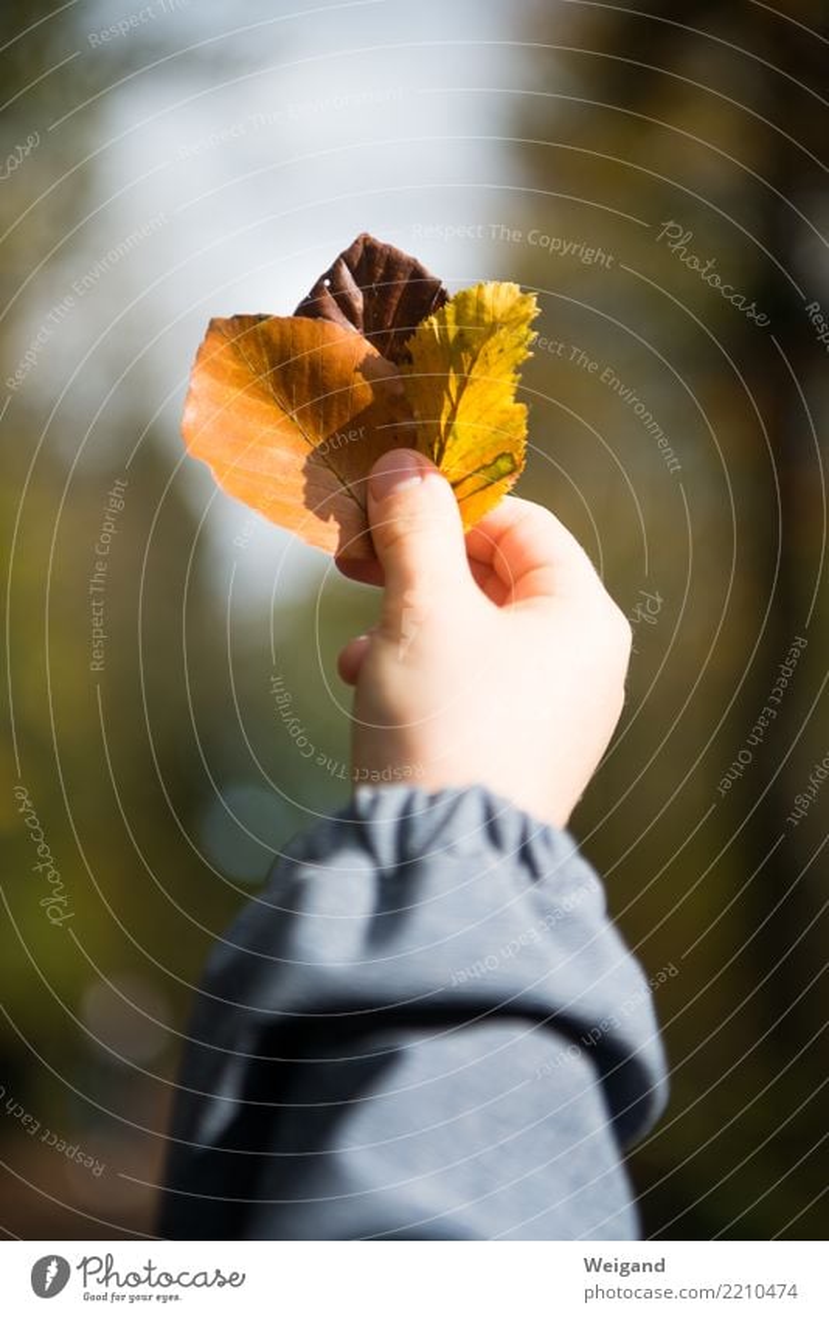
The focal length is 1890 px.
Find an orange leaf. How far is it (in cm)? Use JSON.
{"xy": [295, 421], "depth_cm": 42.2}
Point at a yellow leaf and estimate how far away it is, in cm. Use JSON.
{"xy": [472, 390], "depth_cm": 41.1}
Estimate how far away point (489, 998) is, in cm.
38.6
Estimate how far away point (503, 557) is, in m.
0.45
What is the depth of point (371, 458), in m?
0.43
